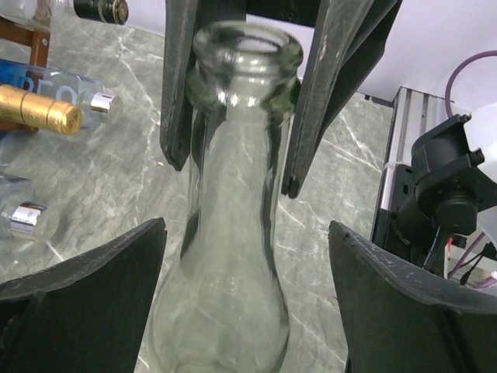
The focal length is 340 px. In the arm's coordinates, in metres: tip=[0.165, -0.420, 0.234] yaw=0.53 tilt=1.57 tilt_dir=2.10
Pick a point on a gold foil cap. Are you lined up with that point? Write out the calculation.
Gold foil cap: at (36, 109)
Where the gripper would land if lowered vertically: (246, 227)
Error right in the image ≈ -0.180 m
Error up in the image ≈ 0.148 m
Image right, in the arm's axes = (cos(yaw), sin(yaw)) = (cos(0.53), sin(0.53)) = (0.863, 0.506)
Image up, in the arm's axes = (-sin(yaw), cos(yaw)) = (-0.506, 0.863)
Move = error right * image right + error up * image up = -0.180 * (0.863, 0.506) + 0.148 * (-0.506, 0.863) = (-0.230, 0.037) m
Goal = tip + move = (0.165, -0.420) + (-0.230, 0.037) = (-0.065, -0.383) m
Distance to move = sqrt((-0.230)^2 + 0.037^2) = 0.233 m
Lined up (within 0.02 m)? 0.233 >= 0.02, so no
